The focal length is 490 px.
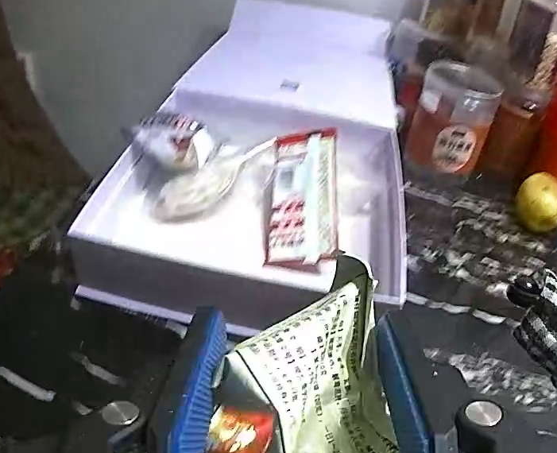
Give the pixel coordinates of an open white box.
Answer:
(353, 244)

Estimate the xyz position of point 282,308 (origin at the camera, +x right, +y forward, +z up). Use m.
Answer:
(0.002, 0.309, -0.053)

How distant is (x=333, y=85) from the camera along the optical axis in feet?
1.68

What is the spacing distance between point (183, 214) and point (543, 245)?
0.35m

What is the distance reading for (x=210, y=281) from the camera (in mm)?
304

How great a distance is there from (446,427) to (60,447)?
0.216ft

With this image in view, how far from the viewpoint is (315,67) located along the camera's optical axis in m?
0.55

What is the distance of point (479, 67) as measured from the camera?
504mm

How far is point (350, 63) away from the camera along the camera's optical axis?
57.6 cm

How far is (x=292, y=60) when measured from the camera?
21.83 inches

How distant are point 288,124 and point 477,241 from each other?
216mm

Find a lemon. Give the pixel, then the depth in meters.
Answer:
(540,201), 0.430 meters

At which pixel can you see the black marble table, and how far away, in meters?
(20, 371), 0.278 meters

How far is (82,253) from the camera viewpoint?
12.13 inches

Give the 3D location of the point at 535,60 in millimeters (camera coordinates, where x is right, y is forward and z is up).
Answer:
(264, 430, 168)

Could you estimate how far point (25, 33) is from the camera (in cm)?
80.5

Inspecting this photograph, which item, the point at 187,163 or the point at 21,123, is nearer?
the point at 187,163

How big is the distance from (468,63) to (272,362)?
516mm

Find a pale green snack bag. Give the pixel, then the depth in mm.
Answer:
(321,419), 102 mm

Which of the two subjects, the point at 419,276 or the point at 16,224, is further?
the point at 16,224

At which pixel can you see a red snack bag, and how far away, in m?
(237, 442), 0.240 m

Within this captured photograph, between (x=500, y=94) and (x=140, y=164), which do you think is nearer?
(x=140, y=164)
